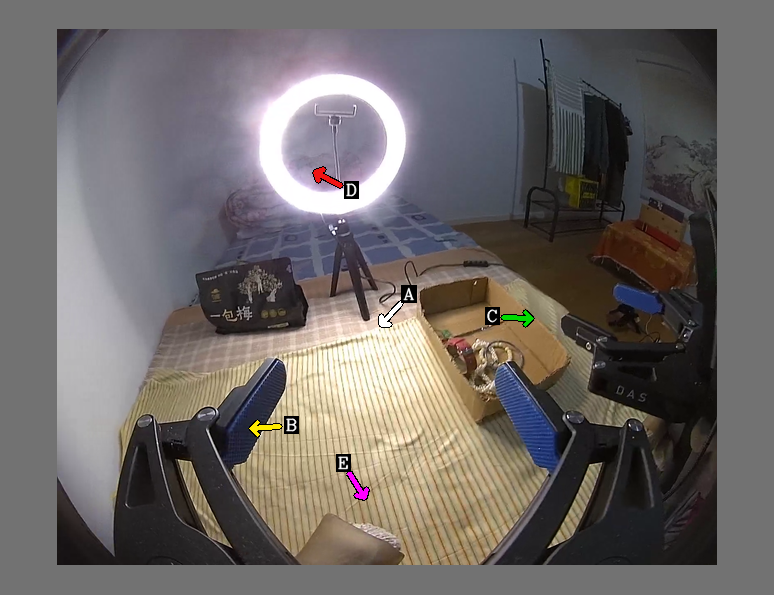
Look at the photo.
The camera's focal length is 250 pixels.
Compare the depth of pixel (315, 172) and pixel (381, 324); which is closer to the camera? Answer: Pixel (315, 172)
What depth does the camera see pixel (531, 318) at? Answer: Approximately 389 mm
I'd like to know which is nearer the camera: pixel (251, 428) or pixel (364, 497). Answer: Pixel (251, 428)
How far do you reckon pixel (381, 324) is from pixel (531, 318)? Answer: Approximately 287 mm
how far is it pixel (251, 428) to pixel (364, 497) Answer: Approximately 253 mm
